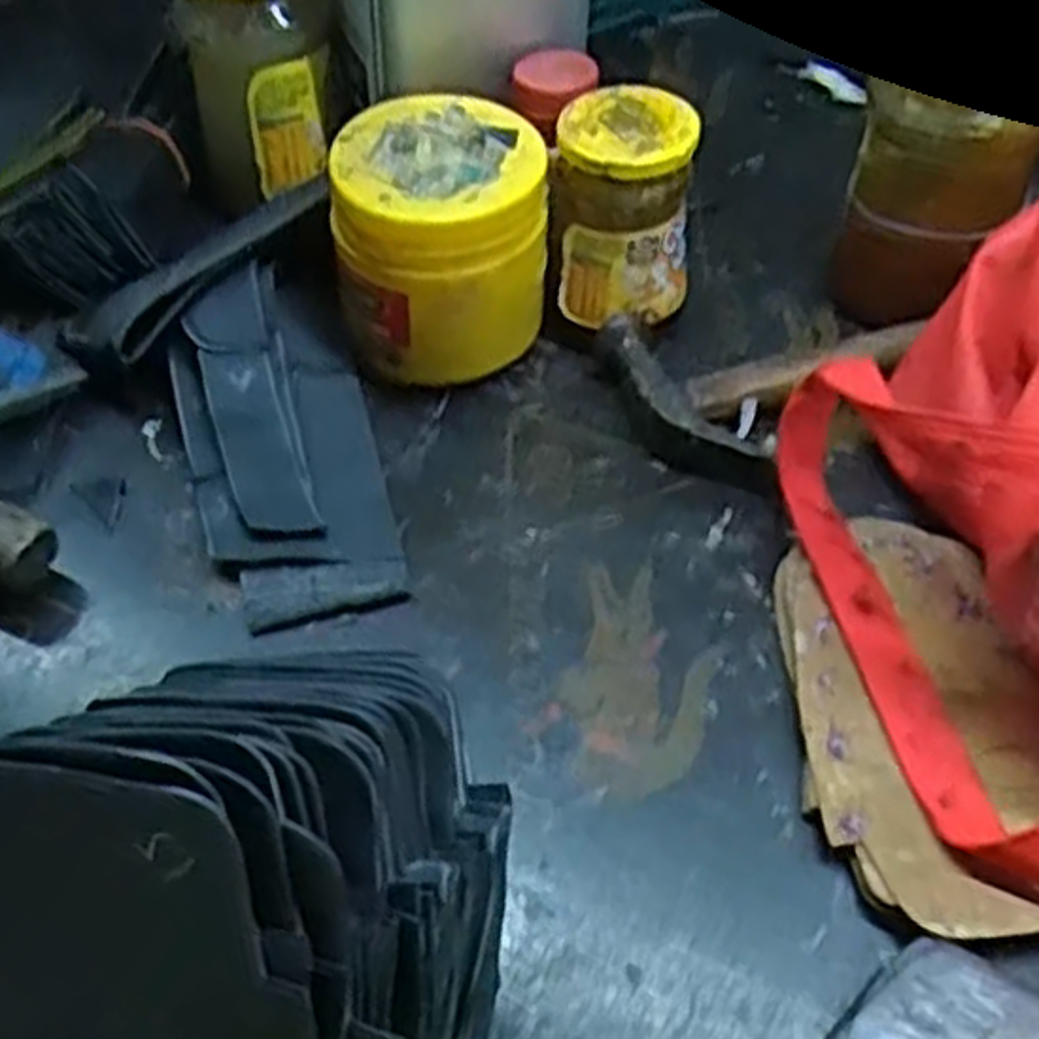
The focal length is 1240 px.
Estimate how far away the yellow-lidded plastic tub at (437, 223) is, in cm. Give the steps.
Edge pixels: (433, 94), (433, 388)
Physical size ≈ 13.2 cm
Size in pixels = 388 - 94 = 294 px
Distance = focal length × physical size / size in pixels = 1240 × 13.2 / 294 = 55.7 cm
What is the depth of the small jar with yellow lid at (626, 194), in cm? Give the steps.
Edge pixels: (620, 84), (597, 331)
Physical size ≈ 11.2 cm
Size in pixels = √((620 - 597)² + (331 - 84)²) = 248 px
Distance = focal length × physical size / size in pixels = 1240 × 11.2 / 248 = 56.0 cm
